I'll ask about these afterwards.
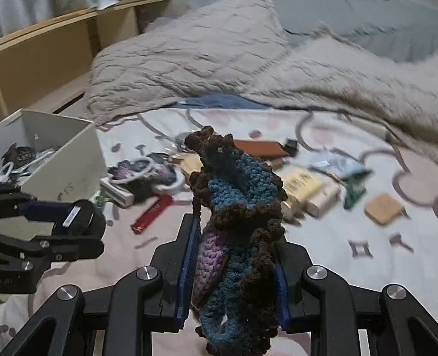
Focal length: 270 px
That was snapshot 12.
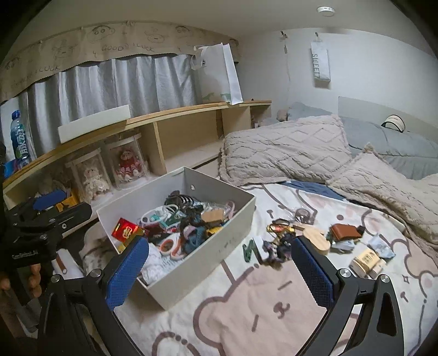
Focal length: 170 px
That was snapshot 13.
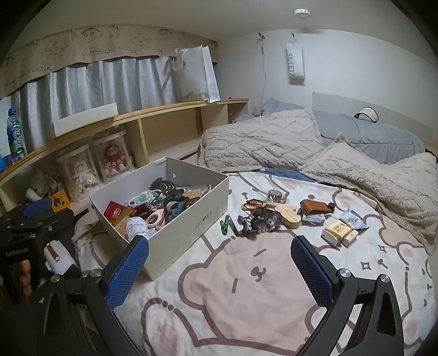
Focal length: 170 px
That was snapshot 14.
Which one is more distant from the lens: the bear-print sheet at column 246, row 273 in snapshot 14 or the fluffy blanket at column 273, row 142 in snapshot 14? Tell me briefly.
Probably the fluffy blanket.
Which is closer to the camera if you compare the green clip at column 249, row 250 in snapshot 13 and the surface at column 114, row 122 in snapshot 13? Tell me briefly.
The closer one is the green clip at column 249, row 250 in snapshot 13.
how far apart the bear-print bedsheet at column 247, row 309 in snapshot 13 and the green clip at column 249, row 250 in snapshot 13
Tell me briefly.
My estimate is 14.4cm.
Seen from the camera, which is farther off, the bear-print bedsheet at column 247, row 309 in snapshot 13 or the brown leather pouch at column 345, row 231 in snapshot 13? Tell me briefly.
The brown leather pouch is the more distant one.
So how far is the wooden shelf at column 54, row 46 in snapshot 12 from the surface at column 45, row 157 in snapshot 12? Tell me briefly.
78.2cm or so.
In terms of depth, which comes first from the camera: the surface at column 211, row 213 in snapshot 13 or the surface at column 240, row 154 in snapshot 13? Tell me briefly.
The closer one is the surface at column 211, row 213 in snapshot 13.
